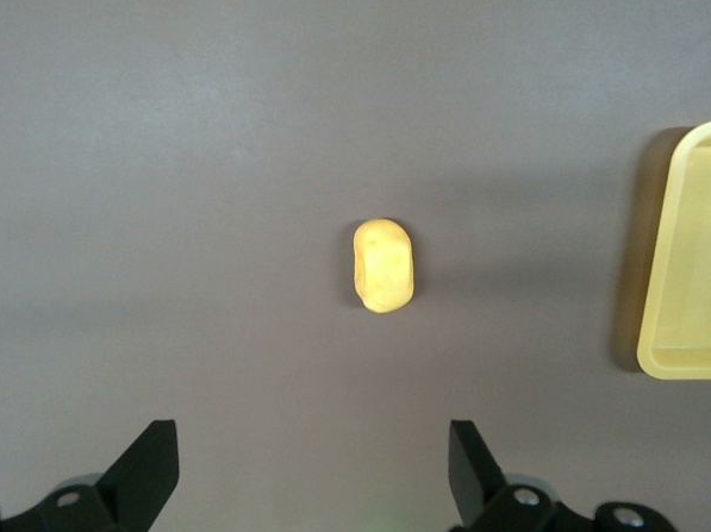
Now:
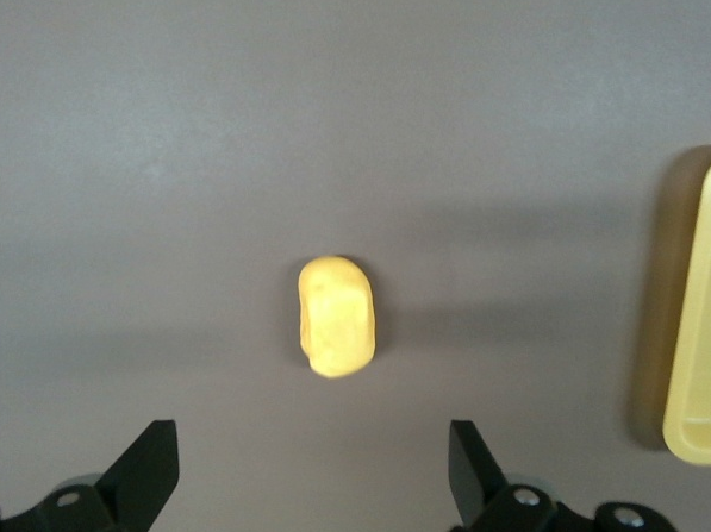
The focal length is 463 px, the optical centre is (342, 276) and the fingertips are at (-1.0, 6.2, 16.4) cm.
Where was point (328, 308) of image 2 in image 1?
[379, 258]
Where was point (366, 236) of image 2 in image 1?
[407, 203]
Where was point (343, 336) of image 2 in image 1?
[390, 280]
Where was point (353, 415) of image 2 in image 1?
[395, 344]
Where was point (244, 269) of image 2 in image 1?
[311, 229]
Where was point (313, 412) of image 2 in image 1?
[364, 342]
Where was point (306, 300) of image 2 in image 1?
[362, 252]
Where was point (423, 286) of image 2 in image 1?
[451, 242]
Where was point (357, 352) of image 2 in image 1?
[401, 293]
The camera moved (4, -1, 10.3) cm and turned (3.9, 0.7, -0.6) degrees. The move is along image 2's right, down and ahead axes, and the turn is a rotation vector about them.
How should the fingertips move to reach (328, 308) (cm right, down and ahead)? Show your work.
Same point in image 1: (379, 258)
Lens distortion: small
Corrected for the turn = (379, 258) rotated by (-3.9, -0.7, 0.6) degrees = (373, 290)
Disparity in x = 373 - 328 = 45 px
Pixels from centre = 373 - 342 = 31 px
Depth = (focal length × move right - pixels from centre × move ahead) / disparity = (463 × 4 - 31 × 10.3) / 45 = (1852 - 319.3) / 45 = 1532.7 / 45 = 34.1 cm
Right of the camera = (x - centre x) × depth / focal length = (328 - 342) × 34.1 / 463 = -1.0 cm
Down from the camera = (y - centre y) × depth / focal length = (308 - 276) × 34.1 / 463 = 2.4 cm
Offset = (right, down, depth) - fingertips = (-1.0, 2.4, 34.1) - (-1.0, 6.2, 16.4) = (0.0, -3.8, 17.7) cm
Between the fingers? no
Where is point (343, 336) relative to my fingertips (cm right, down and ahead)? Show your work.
Same point in image 1: (390, 280)
Lens distortion: small
Corrected for the turn = (390, 280) rotated by (-3.9, -0.7, 0.6) degrees = (384, 312)
Disparity in x = 384 - 343 = 41 px
Pixels from centre = 384 - 342 = 42 px
Depth = (focal length × move right - pixels from centre × move ahead) / disparity = (463 × 4 - 42 × 10.3) / 41 = (1852 - 432.6) / 41 = 1419.4 / 41 = 34.6 cm
Right of the camera = (x - centre x) × depth / focal length = (343 - 342) × 34.6 / 463 = 0.1 cm
Down from the camera = (y - centre y) × depth / focal length = (336 - 276) × 34.6 / 463 = 4.5 cm
Offset = (right, down, depth) - fingertips = (0.1, 4.5, 34.6) - (-1.0, 6.2, 16.4) = (1.1, -1.7, 18.2) cm
Between the fingers? no
